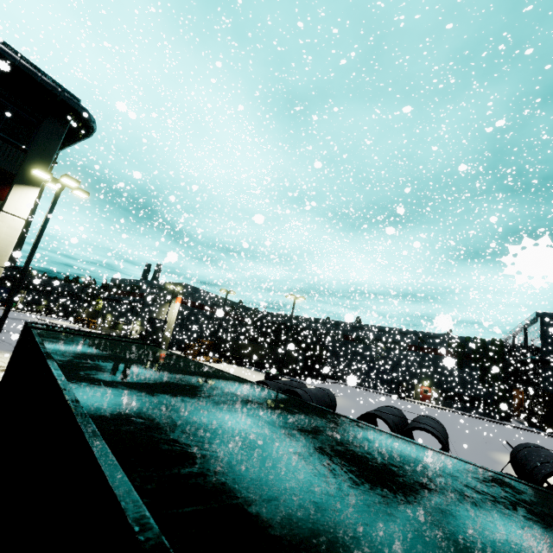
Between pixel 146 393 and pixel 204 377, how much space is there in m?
1.15

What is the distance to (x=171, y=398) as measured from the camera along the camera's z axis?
1782mm

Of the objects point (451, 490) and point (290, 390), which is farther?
point (290, 390)

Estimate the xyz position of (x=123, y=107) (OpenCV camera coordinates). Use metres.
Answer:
(-2.57, -2.84, 4.66)

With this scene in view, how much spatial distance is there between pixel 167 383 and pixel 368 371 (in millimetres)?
51975

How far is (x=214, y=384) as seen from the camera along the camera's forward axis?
257 centimetres

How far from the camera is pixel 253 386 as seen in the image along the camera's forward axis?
2.93 meters

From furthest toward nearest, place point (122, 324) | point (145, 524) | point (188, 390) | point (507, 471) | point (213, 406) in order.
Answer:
point (122, 324) → point (507, 471) → point (188, 390) → point (213, 406) → point (145, 524)

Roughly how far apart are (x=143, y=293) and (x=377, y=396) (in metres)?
43.5

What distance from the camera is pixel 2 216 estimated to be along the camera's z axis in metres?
13.1

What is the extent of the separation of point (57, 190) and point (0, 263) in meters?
4.40

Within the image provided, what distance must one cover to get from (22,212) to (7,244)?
5.55 ft

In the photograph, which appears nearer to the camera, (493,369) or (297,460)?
(297,460)

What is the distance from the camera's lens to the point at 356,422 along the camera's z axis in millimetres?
2207

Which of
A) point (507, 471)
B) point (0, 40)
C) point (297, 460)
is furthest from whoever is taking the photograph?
point (507, 471)

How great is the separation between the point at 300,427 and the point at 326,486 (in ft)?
2.41

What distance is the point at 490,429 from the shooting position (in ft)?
97.5

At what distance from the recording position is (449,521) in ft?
3.07

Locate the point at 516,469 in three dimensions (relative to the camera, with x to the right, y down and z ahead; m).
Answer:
(4.83, 3.89, 5.57)

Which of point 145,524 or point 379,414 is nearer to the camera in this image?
point 145,524

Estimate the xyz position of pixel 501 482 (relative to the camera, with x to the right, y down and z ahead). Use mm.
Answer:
(1179, 1079, 1448)

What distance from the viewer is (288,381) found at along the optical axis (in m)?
8.27

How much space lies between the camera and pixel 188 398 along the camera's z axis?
1871 mm
